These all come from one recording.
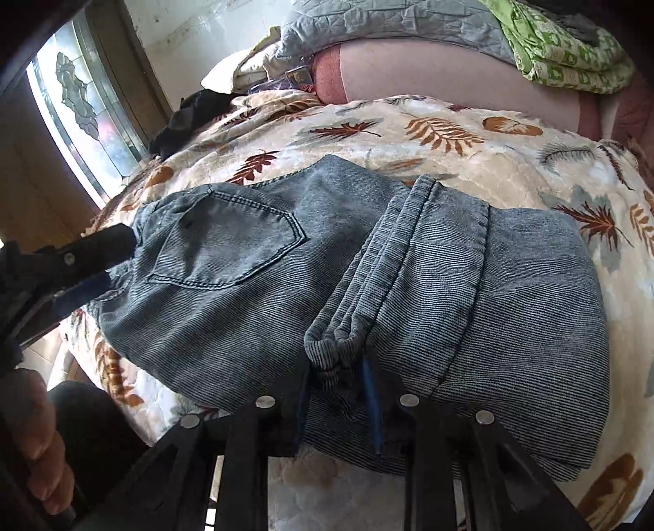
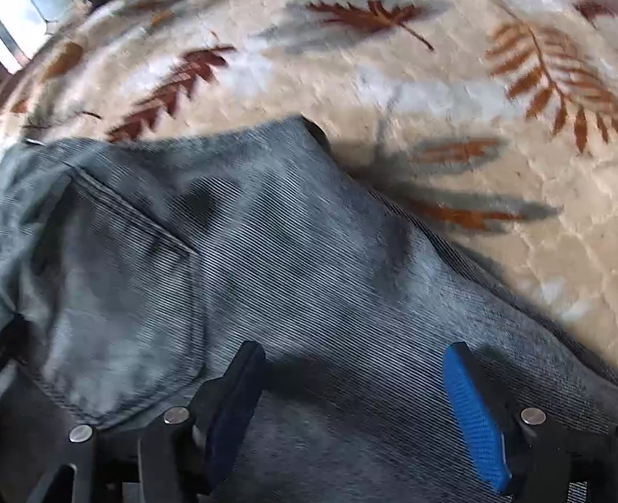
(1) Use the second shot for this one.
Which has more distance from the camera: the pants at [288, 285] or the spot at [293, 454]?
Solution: pants at [288, 285]
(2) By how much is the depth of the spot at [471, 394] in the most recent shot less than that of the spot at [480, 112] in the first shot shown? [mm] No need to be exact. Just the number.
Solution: 270
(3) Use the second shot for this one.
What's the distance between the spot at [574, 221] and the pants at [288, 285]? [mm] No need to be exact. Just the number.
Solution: 141
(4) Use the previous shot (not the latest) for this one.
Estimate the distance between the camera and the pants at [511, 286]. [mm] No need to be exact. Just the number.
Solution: 118
